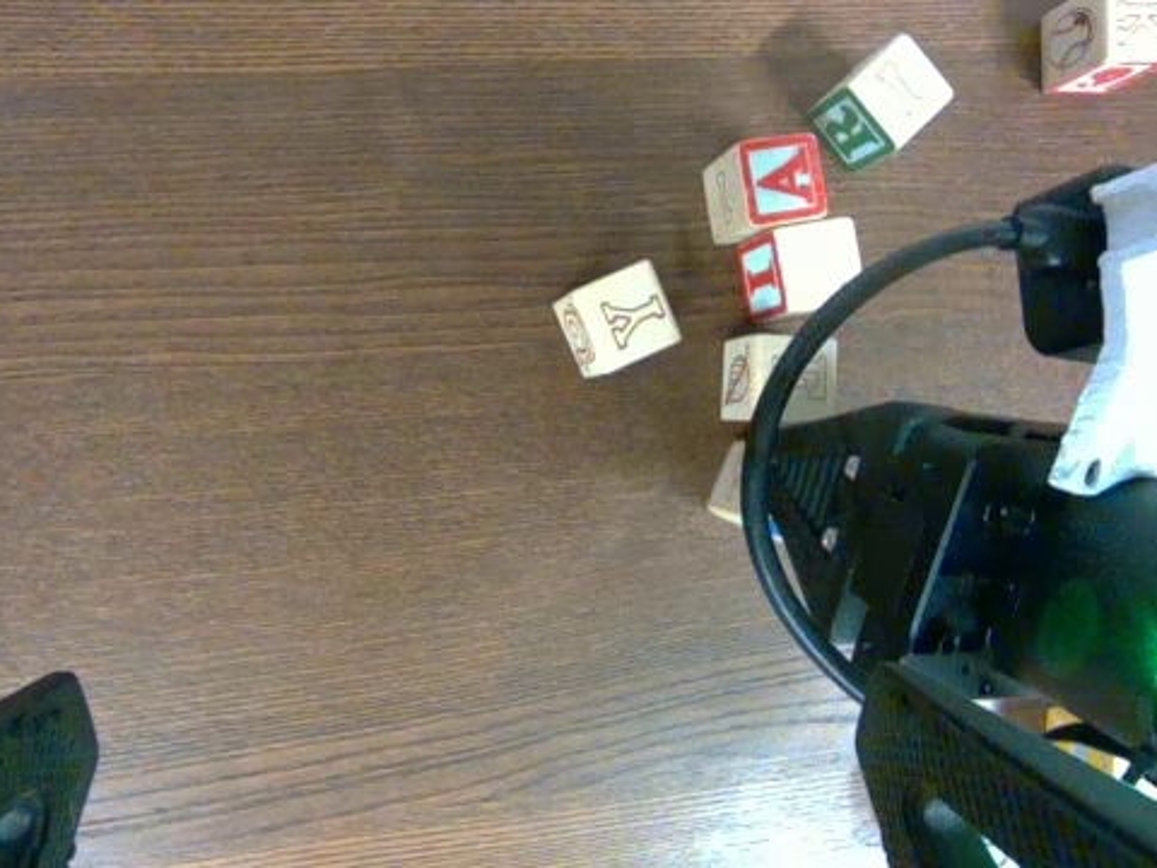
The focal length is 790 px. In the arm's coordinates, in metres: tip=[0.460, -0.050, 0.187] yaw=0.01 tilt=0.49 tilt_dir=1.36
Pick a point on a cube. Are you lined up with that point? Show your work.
Cube: at (873, 112)
Spot straight below the gripper: (417, 536)
Gap right in the image ≈ 0.159 m
Gap up in the image ≈ 0.153 m
Image right, in the arm's axes = (cos(yaw), sin(yaw)) = (cos(0.01), sin(0.01)) = (1.000, 0.010)
Image up, in the arm's axes = (-sin(yaw), cos(yaw)) = (-0.010, 1.000)
Move = gap right * image right + gap up * image up = 0.159 * (1.000, 0.010) + 0.153 * (-0.010, 1.000) = (0.157, 0.155) m
Goal = tip + move = (0.460, -0.050) + (0.157, 0.155) = (0.617, 0.105) m
Distance to move = sqrt(0.157^2 + 0.155^2) = 0.221 m
Lined up (within 0.02 m)? 0.221 >= 0.02, so no
